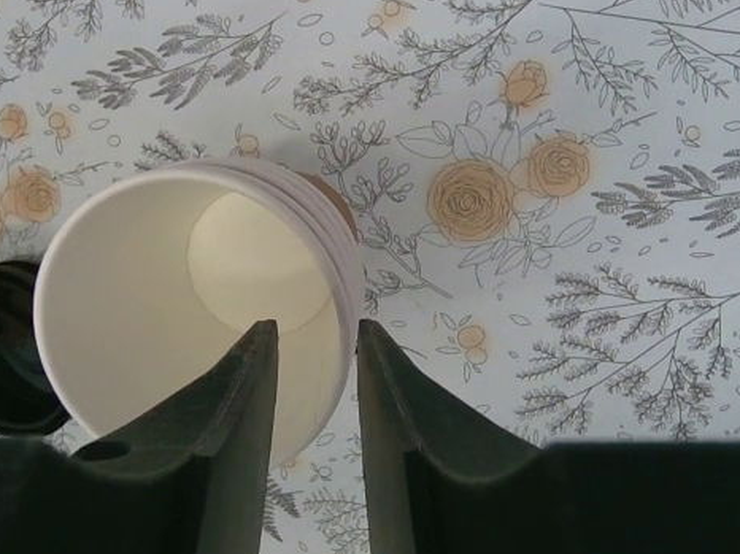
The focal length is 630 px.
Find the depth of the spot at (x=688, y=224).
284 mm.
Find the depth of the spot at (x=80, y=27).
288 mm.
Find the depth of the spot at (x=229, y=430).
82 mm.
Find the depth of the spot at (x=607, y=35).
268 mm.
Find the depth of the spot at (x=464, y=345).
308 mm.
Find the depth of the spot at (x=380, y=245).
300 mm.
